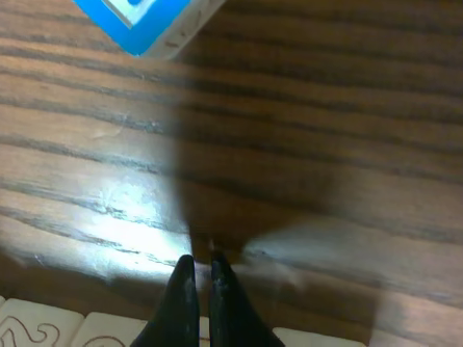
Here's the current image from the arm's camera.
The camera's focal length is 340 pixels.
Operator: Measure the sideways offset of the blue cube from the jaws. (in inches)
Robot: Maybe 0.3 inches to the left.
Operator: In the wrist cam, what up/down offset separates the end effector's pointing axis from the blue cube (inches)?
Robot: Go 2.8 inches up.
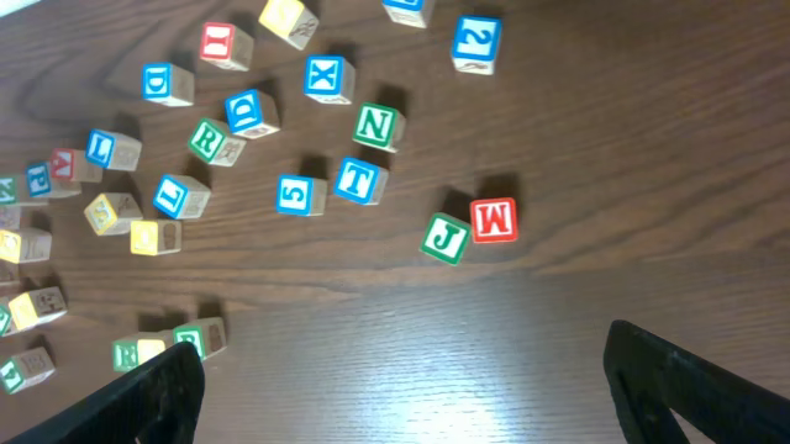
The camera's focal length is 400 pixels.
Operator: Measure the sideways offset of the yellow cube at (x=154, y=233) from the jaws. (in inches)
Robot: Maybe 8.4 inches to the left.
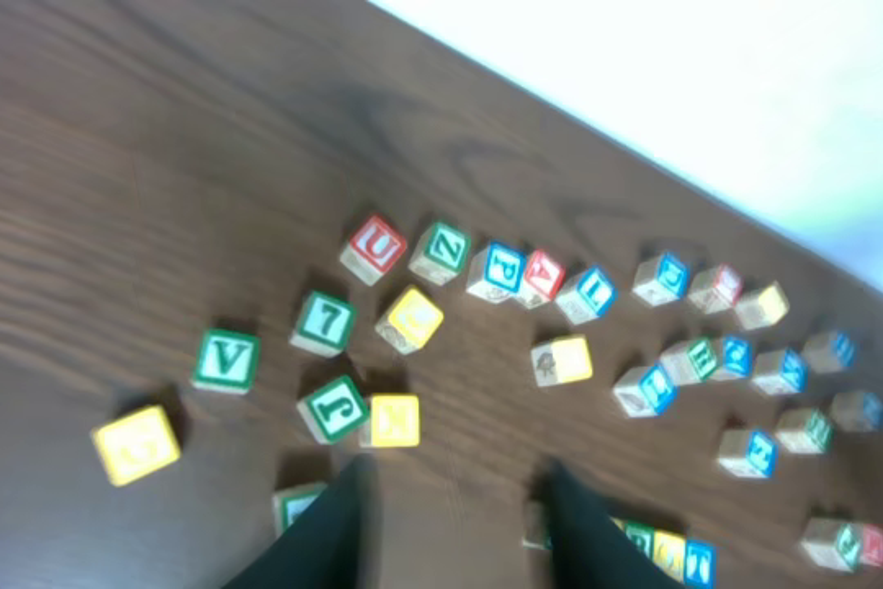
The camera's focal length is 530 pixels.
Operator: Measure the sideways offset of the yellow cube at (x=138, y=447) from the jaws. (in inches)
Robot: Maybe 6.2 inches to the left.
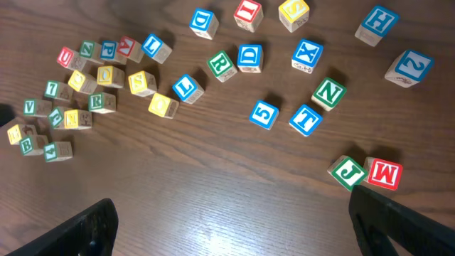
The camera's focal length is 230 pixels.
Operator: Measure the sideways offset of the yellow cube at (x=163, y=106) from the jaws. (in inches)
Robot: Maybe 3.7 inches to the left.
